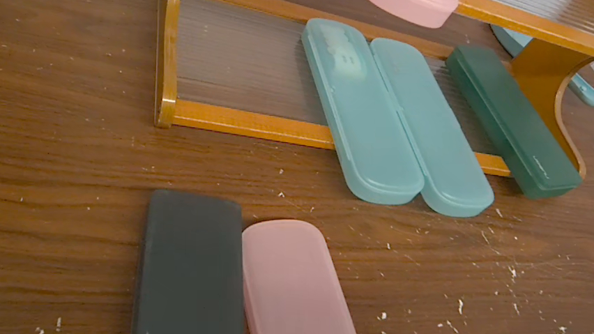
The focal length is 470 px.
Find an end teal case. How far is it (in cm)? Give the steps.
Position in the image: (544, 171)
Endpoints: (462, 46), (559, 194)
Span in the image = sqrt((559 - 462)**2 + (194 - 46)**2) = 177 px
True span ~ 19.4 cm
Depth = focal length * true span / span in the image = 470 * 19.4 / 177 = 51.5 cm
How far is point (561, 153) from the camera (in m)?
0.528
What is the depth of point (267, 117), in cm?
42.0
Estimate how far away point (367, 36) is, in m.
0.574
